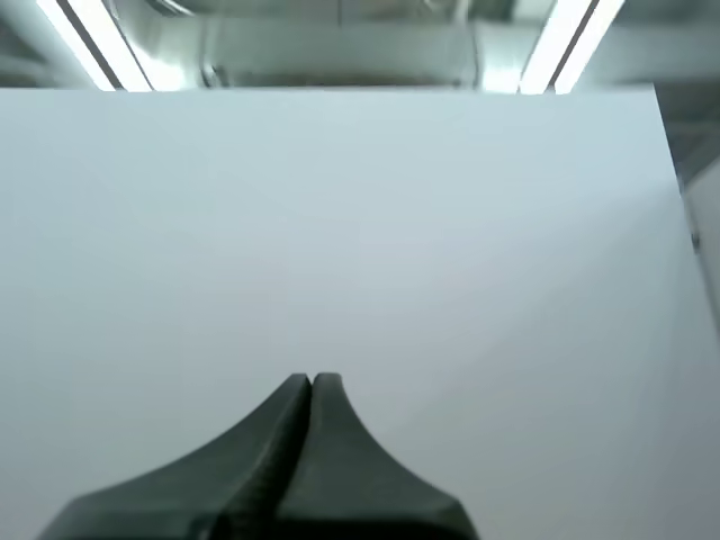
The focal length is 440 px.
distance from camera to the surface at 11,423 (centimeters):
46
viewer distance to the surface at 35,224 (centimeters):
53
the surface at 455,50 camera depth (centimeters):
163
the surface at 486,199 z distance from camera (centimeters):
57
the surface at 672,251 depth (from camera) (centimeters):
56
depth to the surface at 461,105 (centimeters):
62
